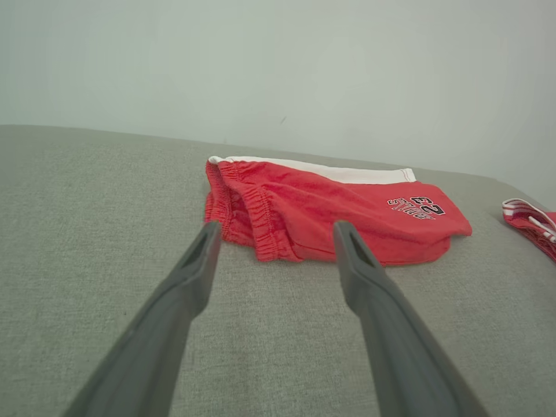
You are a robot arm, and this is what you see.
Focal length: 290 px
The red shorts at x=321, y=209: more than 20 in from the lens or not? No.
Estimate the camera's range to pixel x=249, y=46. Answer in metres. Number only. 0.509
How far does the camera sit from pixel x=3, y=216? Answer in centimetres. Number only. 22.0
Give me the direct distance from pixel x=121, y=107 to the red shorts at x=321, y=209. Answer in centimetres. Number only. 47.2
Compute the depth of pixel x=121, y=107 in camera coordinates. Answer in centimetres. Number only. 52.0
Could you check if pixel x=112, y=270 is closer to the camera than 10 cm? No.
